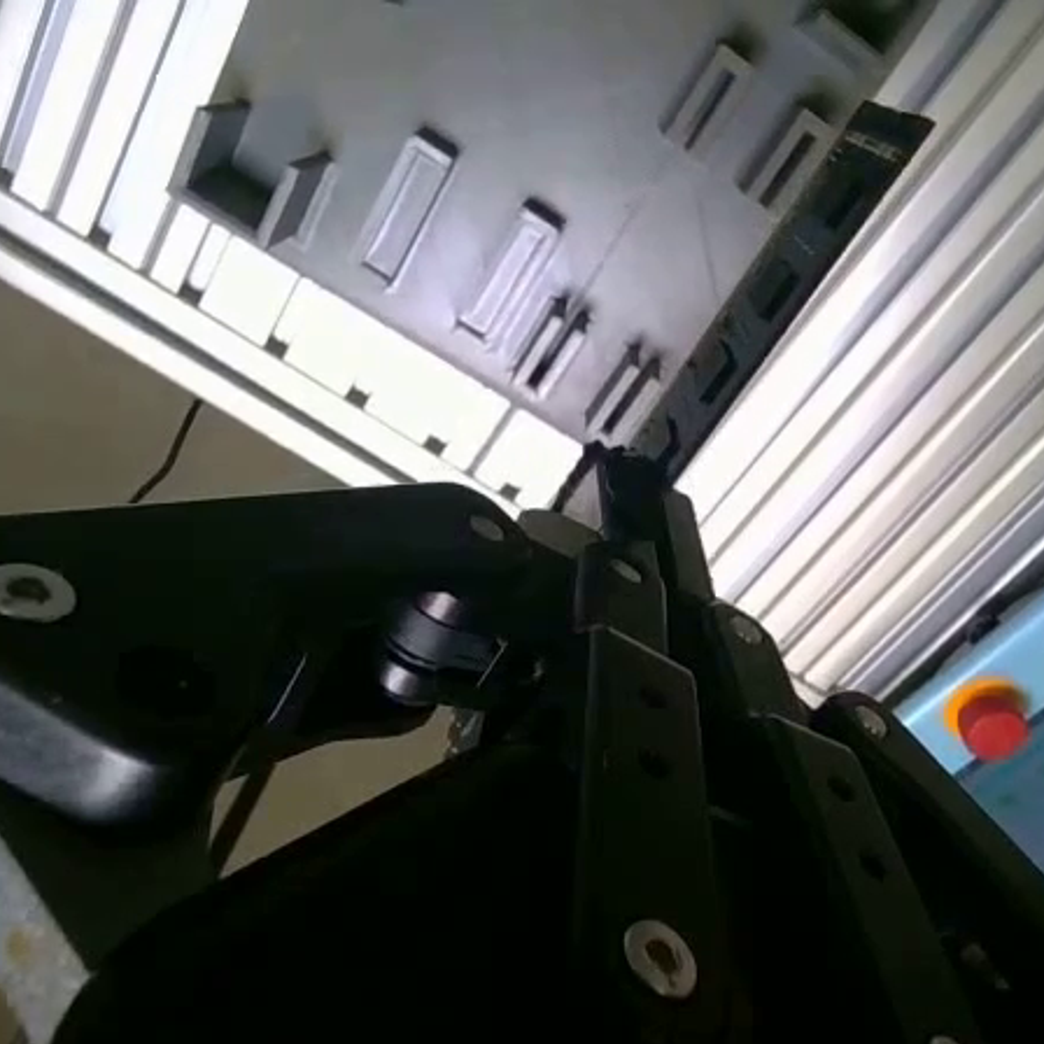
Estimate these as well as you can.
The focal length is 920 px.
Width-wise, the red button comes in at 0.028 m.
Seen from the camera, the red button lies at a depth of 0.411 m.
